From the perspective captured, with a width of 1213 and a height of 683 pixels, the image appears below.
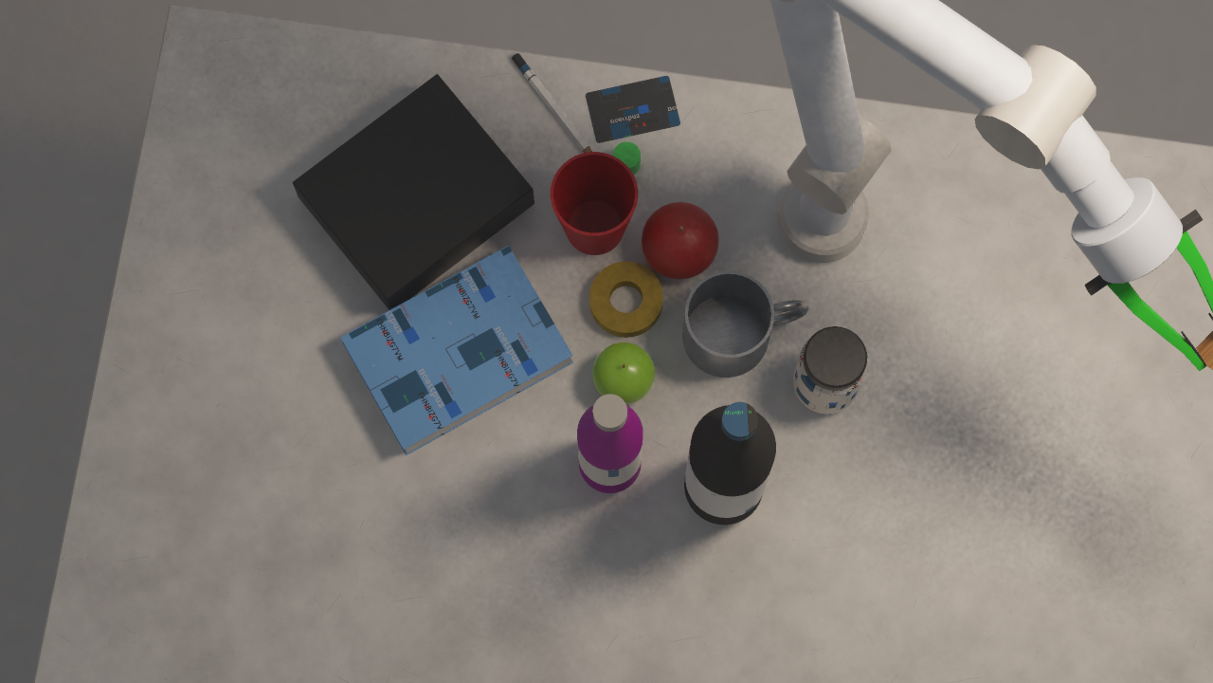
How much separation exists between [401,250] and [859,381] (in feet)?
1.494

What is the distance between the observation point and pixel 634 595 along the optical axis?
2340 millimetres

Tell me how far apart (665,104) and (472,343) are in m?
0.315

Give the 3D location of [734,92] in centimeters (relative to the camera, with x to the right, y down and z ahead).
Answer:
(12.8, -24.8, 246.1)

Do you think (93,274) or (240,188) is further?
(93,274)

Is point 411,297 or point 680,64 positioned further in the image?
point 680,64

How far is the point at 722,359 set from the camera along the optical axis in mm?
2322

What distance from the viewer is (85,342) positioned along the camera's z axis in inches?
124.13

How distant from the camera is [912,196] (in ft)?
7.989

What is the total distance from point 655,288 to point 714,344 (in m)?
0.079

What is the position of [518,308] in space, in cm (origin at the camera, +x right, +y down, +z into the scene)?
(-8.4, -3.1, 237.7)

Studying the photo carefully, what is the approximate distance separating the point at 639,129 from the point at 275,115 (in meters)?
0.362

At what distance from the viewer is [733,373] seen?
7.792ft

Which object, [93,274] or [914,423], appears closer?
[914,423]

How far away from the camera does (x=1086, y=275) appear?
2.415m

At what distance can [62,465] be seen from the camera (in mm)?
3115

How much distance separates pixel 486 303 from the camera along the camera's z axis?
237.8cm
